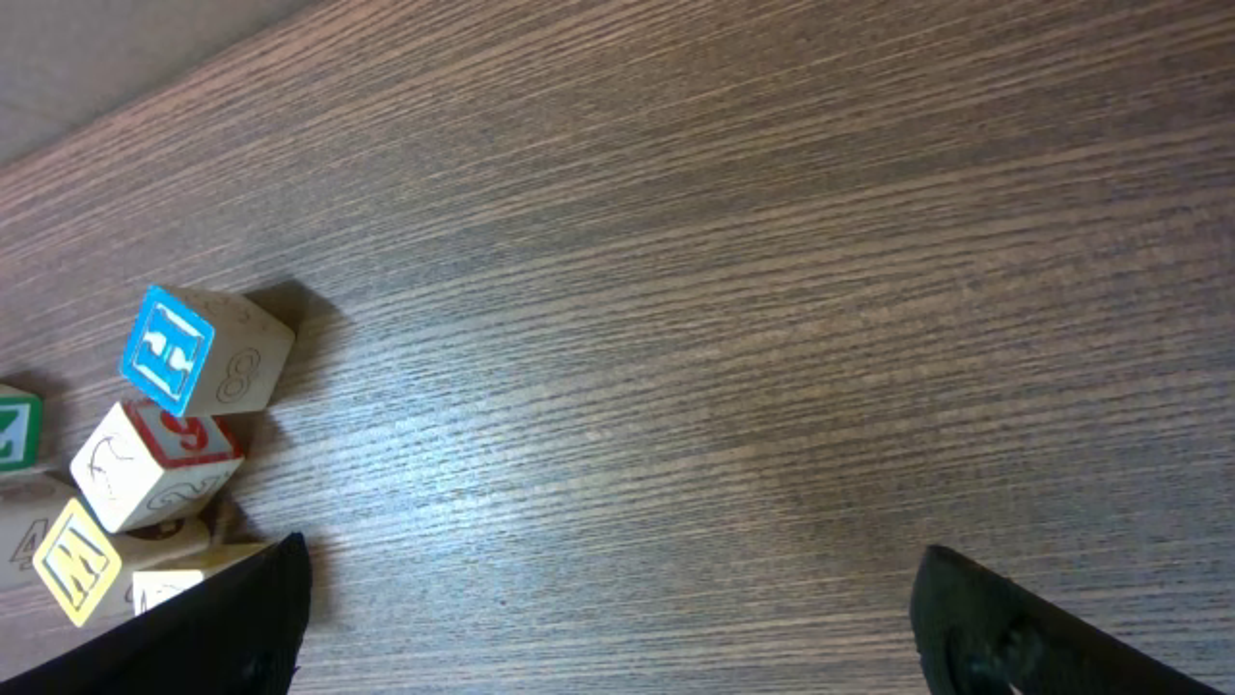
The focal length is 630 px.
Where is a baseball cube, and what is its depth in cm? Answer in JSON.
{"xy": [87, 560], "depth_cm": 18.8}
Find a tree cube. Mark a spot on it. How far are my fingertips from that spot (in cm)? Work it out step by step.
Where the fingertips would meet: at (610, 575), depth ~ 9.5 cm
Tree cube: at (207, 348), depth ~ 17.7 cm
Ahead = object depth - fingertip depth = 17.7 - 9.5 = 8.2 cm
Right of the fingertips ~ -11.5 cm
Down from the fingertips ~ -3.4 cm
Distance = sqrt(ahead**2 + right**2 + down**2) = sqrt(8.2**2 + (-11.5)**2 + (-3.4)**2) = 14.5 cm
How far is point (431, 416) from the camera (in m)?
0.188
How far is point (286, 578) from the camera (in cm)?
8.8
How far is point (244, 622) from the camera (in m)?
0.078
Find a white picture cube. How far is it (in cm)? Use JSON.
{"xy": [35, 495], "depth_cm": 22.3}
